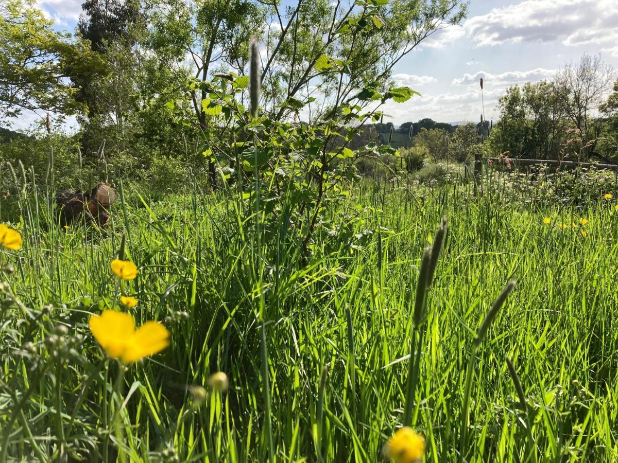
- Give the true size of the seed head on stalk at (x=254, y=77) along its longest axis. Reply in plain English.
- Looks like 2.4 in.
- What's the z-distance of the seed head on stalk at (x=254, y=77) from the camera? Reply in plain English.
- 13.6 in, roughly.
